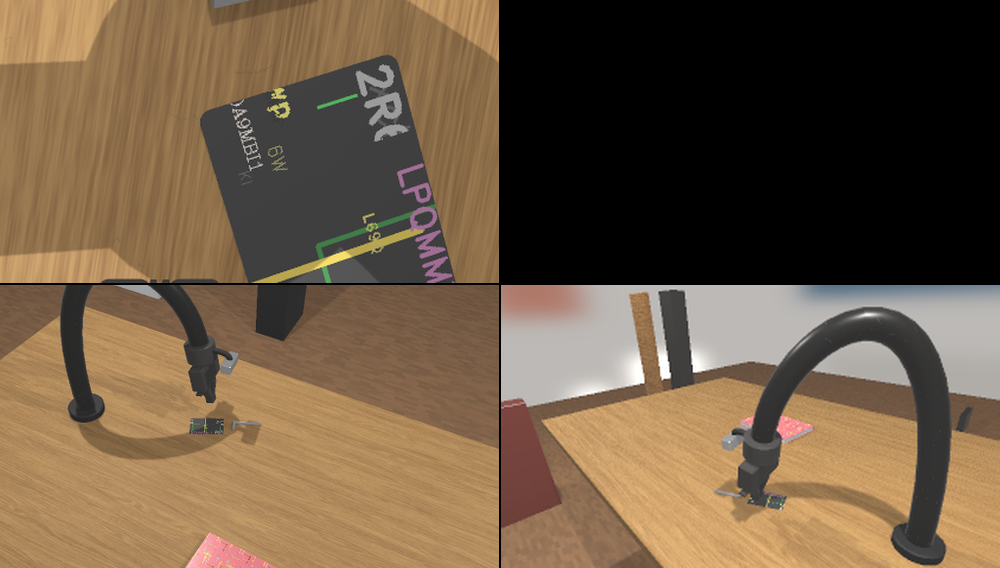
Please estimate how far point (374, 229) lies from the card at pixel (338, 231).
approx. 10 mm

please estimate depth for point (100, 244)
approx. 163 mm

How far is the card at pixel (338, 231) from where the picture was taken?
approx. 173 mm

